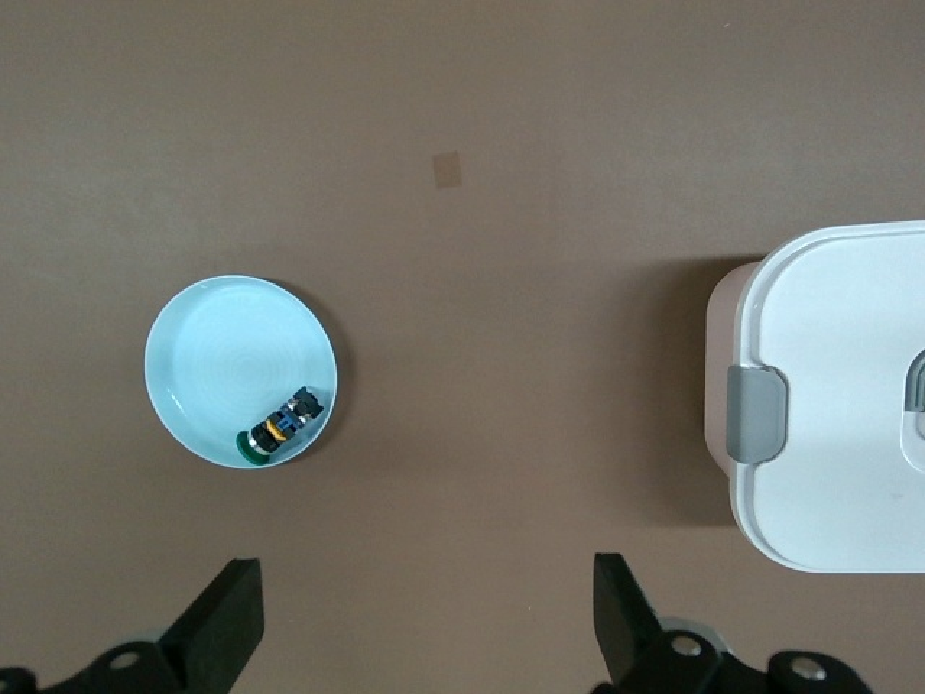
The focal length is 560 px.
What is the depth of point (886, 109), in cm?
46.4
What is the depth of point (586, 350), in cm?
51.5
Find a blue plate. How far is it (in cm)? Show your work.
Position in the image: (236, 343)
Edges: (145, 372), (336, 372)
Apparent size = 336 - 145 = 191 px
Real size ≈ 18.7 cm
Depth = focal length × real size / apparent size = 560 × 18.7 / 191 = 54.8 cm
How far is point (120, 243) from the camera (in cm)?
52.9
